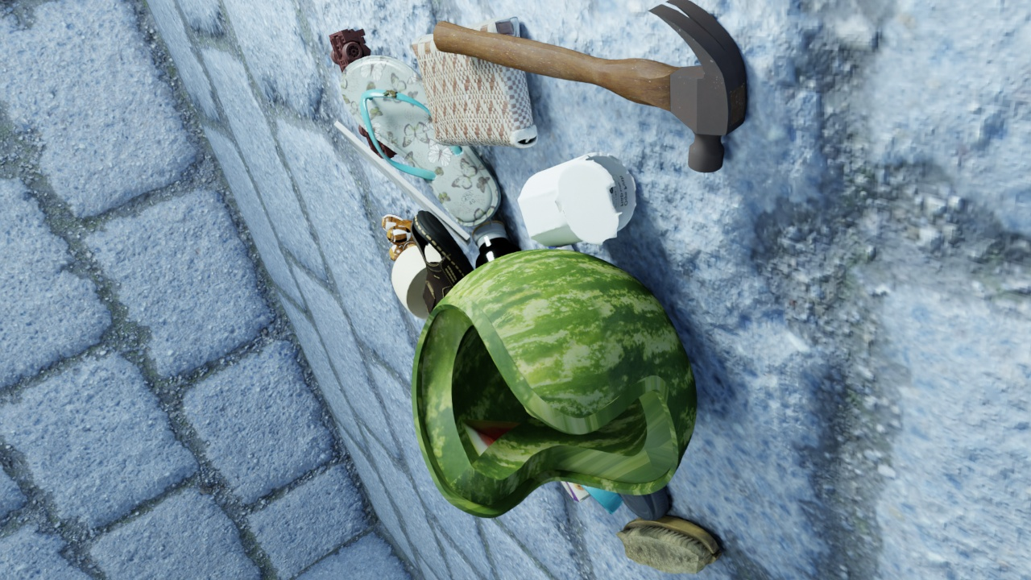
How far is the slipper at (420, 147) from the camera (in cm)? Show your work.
Edges: (351, 63), (496, 212)
Physical size across the view ~ 24.9 cm
Size in pixels = sqrt((496 - 351)**2 + (212 - 63)**2) = 208 px
Focal length ~ 740 px
Distance from the camera = focal length * physical size / size in pixels = 740 * 24.9 / 208 = 88.6 cm
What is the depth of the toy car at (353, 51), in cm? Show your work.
Edges: (358, 29), (388, 156)
Physical size across the view ~ 17.5 cm
Size in pixels = sqrt((388 - 358)**2 + (156 - 29)**2) = 130 px
Distance from the camera = focal length * physical size / size in pixels = 740 * 17.5 / 130 = 99.6 cm
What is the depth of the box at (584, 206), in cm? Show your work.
Edges: (517, 200), (636, 200)
Physical size across the view ~ 10.5 cm
Size in pixels = 636 - 517 = 119 px
Distance from the camera = focal length * physical size / size in pixels = 740 * 10.5 / 119 = 65.3 cm
